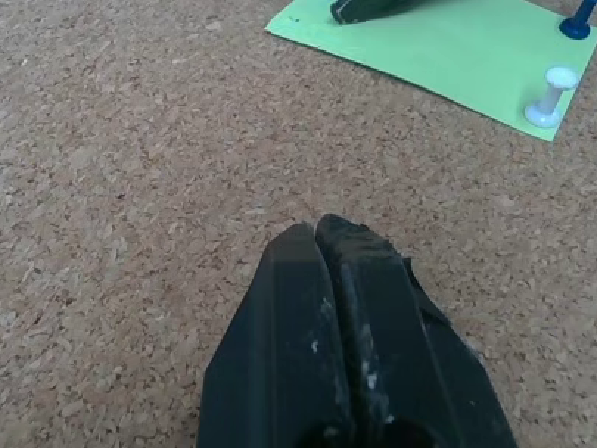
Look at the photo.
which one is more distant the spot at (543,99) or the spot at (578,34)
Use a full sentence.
Of the spot at (543,99) and the spot at (578,34), the one sitting further away is the spot at (578,34).
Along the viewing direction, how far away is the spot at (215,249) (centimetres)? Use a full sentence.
From the lens, the spot at (215,249) is about 10.7 centimetres away.
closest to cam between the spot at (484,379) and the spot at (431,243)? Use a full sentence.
In the depth comparison of the spot at (484,379) and the spot at (431,243), the closer one is the spot at (484,379).
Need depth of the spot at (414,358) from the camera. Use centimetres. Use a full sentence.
The estimated depth of the spot at (414,358) from the camera is 6.5 centimetres.
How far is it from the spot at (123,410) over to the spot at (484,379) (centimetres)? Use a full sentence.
The straight-line distance between the spot at (123,410) and the spot at (484,379) is 5.3 centimetres.
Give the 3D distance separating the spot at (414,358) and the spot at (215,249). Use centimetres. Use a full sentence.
The distance from the spot at (414,358) to the spot at (215,249) is 5.1 centimetres.
